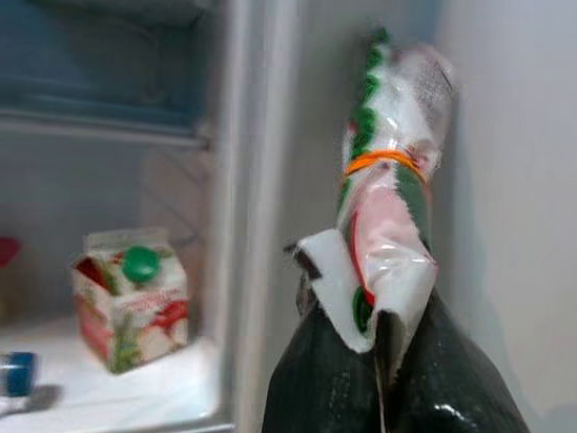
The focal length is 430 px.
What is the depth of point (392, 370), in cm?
6.5
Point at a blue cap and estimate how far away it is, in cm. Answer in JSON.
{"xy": [21, 363], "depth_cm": 30.5}
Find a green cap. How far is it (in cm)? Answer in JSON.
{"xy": [140, 262], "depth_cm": 34.2}
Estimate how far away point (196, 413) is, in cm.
31.6
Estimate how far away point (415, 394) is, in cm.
6.1
